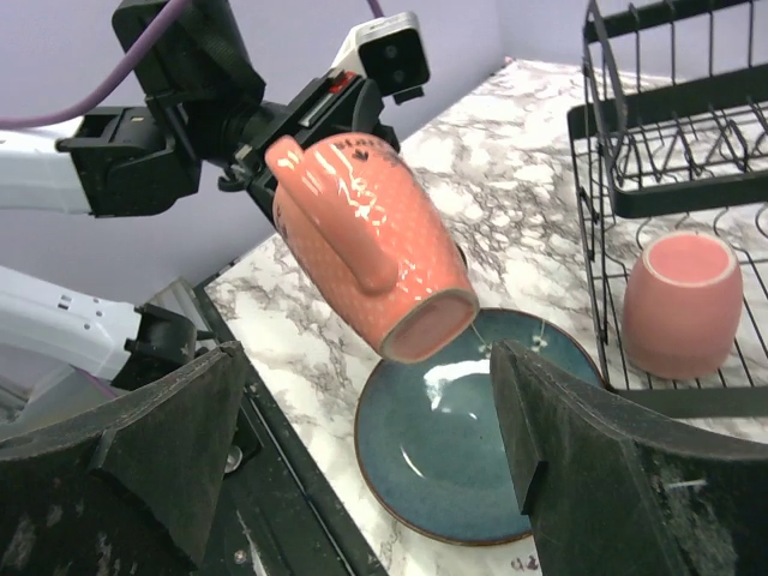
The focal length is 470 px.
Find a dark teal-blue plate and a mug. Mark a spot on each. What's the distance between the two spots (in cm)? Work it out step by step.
Dark teal-blue plate: at (427, 437), depth ≈ 41.0 cm
Mug: at (358, 222), depth ≈ 16.5 cm
Gap across the image ≈ 15.8 cm
Depth gap = 41.0 − 16.5 = 24.5 cm
Total distance = √(gap across the image² + depth gap²) = √(15.8² + 24.5²) = 29.2 cm
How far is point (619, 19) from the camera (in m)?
0.35
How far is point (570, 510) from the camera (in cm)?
8.9
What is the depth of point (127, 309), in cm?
46.3
